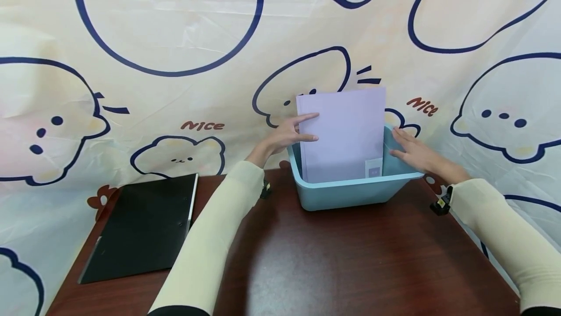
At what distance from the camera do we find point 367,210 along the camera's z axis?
1.986 ft

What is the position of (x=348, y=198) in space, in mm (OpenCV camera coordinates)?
(164, 116, 551)

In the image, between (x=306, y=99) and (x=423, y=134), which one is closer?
(x=306, y=99)

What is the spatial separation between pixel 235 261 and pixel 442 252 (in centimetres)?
50.3

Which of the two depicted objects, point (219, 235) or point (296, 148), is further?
point (296, 148)

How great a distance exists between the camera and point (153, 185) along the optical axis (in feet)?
2.17

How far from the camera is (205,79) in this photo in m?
0.42

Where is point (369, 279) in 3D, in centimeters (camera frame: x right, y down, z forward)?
(19.2, 30.7, 47.8)

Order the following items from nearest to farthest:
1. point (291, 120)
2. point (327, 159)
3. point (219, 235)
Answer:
point (219, 235)
point (291, 120)
point (327, 159)

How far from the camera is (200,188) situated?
0.69m

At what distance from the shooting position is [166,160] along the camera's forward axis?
0.61 metres

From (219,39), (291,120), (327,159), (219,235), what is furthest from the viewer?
(327,159)

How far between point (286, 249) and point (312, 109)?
1.350 ft

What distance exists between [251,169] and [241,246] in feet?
0.82

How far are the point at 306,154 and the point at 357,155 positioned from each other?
0.495 ft

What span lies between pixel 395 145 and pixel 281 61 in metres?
0.39

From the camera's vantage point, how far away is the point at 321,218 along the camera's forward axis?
0.59 metres

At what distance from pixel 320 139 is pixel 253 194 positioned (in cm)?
28.1

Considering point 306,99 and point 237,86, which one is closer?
point 237,86

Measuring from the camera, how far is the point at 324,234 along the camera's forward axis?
0.56 metres

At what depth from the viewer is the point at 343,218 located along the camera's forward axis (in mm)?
590

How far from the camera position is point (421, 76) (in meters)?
0.56

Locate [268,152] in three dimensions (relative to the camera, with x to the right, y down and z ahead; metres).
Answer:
(-0.039, -0.016, 0.474)
